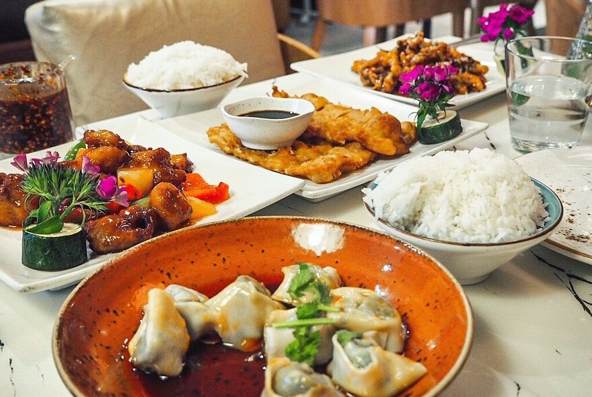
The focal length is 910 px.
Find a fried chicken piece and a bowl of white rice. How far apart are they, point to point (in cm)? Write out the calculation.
Fried chicken piece: pixel (297, 156), depth ~ 69.7 cm
Bowl of white rice: pixel (464, 209), depth ~ 54.0 cm
Difference in the image plane ~ 10.6 cm
Depth difference = 69.7 - 54.0 = 15.7 cm
Straight-line distance = sqrt(difference in the image plane**2 + depth difference**2) = sqrt(10.6**2 + 15.7**2) = 18.9 cm
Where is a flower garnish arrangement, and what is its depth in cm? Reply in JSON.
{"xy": [62, 206], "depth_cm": 57.2}
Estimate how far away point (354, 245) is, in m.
0.527
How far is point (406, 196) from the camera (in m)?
0.539
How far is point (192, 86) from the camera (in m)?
0.793
